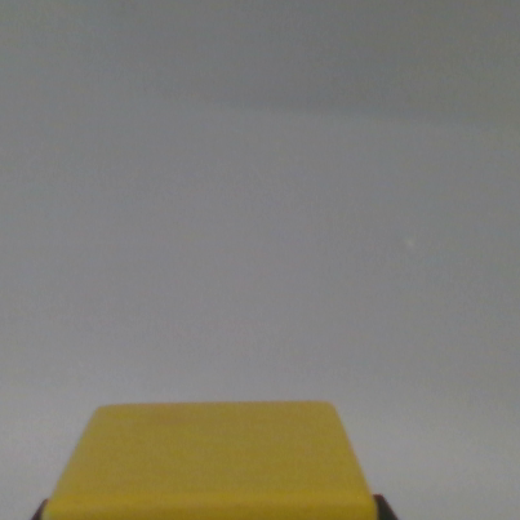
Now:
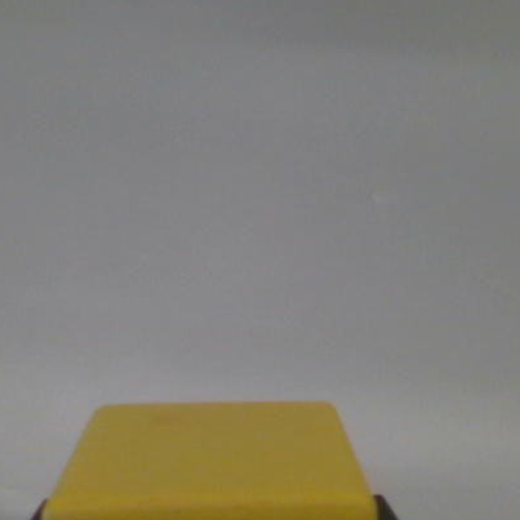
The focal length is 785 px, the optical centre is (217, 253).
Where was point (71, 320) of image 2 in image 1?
[51, 384]
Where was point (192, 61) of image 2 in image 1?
[192, 82]
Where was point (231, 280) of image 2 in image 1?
[238, 337]
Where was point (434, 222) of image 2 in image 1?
[476, 270]
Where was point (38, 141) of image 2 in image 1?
[10, 176]
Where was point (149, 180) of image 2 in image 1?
[141, 221]
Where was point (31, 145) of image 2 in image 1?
[3, 180]
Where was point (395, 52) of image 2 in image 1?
[431, 71]
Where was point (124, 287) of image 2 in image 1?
[112, 345]
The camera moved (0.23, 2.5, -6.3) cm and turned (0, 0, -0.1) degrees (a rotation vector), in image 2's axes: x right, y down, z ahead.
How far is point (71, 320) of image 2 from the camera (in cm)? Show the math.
In image 1: (51, 384)
Lens distortion: small
Without the rotation = (51, 384) rotated by (0, 0, 0.1) degrees = (51, 384)
Disparity in y = 384 - 320 = 64 px
Pixels from centre = 384 - 253 = 131 px
Depth = (focal length * move down - pixels from centre * move ahead) / disparity = (785 * 2.5 - 131 * (-6.3)) / 64 = (1962.5 - (-825.3)) / 64 = 2787.8 / 64 = 43.6 cm
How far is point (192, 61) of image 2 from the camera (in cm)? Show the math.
In image 1: (192, 82)
Lens distortion: small
Without the rotation = (192, 82) rotated by (0, 0, 0.1) degrees = (192, 82)
Disparity in y = 82 - 61 = 21 px
Pixels from centre = 82 - 253 = -171 px
Depth = (focal length * move down - pixels from centre * move ahead) / disparity = (785 * 2.5 - (-171) * (-6.3)) / 21 = (1962.5 - 1077.3) / 21 = 885.2 / 21 = 42.2 cm
